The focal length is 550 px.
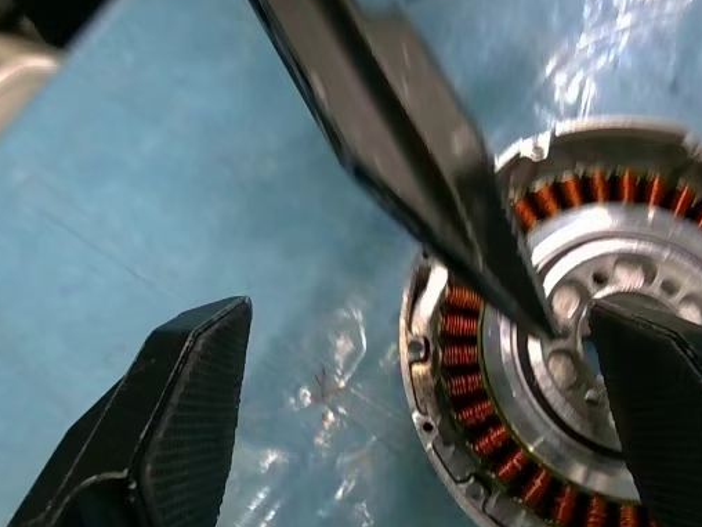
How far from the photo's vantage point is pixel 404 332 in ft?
0.37

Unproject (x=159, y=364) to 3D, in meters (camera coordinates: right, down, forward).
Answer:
(-0.025, 0.013, 0.071)

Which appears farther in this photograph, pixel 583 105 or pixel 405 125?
pixel 583 105

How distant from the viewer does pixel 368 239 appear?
0.470 ft

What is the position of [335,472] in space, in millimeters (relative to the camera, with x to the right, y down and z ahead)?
(-4, 49, 128)

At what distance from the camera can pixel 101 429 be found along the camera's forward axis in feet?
0.20

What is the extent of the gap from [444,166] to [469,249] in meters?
0.01

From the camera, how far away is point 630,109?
0.15m

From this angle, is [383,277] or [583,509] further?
[383,277]

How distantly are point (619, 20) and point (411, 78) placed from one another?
0.11 m

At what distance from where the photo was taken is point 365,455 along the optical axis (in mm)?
129

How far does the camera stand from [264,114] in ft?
0.51

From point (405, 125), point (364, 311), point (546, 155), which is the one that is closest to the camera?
point (405, 125)

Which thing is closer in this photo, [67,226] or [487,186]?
[487,186]

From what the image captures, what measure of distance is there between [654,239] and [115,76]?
149 millimetres

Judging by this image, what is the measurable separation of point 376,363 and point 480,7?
0.11 m

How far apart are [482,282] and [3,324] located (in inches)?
4.93

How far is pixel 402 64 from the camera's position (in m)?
0.09

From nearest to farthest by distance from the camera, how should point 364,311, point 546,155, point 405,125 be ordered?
point 405,125, point 546,155, point 364,311

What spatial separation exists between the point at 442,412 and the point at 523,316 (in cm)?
2.9

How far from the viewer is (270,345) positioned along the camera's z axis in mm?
137

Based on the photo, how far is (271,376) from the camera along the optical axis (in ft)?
0.44

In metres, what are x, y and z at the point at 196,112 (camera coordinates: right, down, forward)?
(-0.044, -0.043, 0.156)
